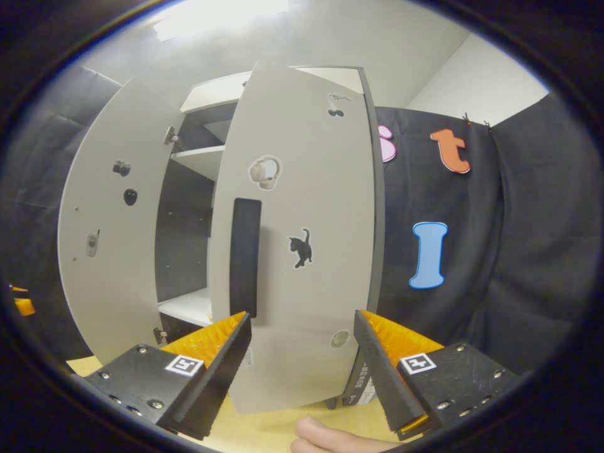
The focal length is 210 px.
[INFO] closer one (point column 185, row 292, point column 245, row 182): Point column 245, row 182
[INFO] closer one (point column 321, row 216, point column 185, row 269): Point column 321, row 216
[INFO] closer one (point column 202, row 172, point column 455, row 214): Point column 202, row 172
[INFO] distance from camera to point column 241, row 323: 121 millimeters
